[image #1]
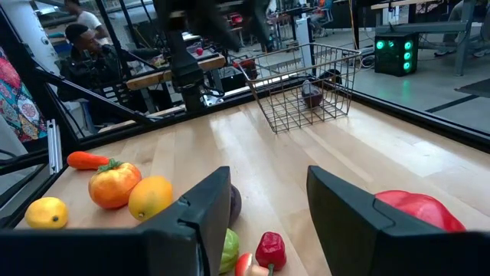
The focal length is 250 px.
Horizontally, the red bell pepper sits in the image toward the right.
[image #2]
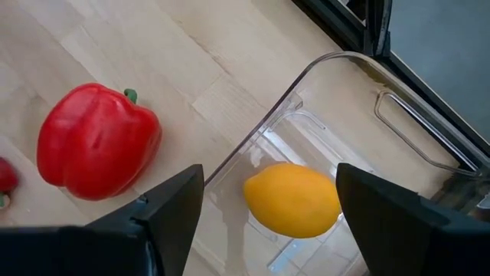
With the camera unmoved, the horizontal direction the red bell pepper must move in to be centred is right.
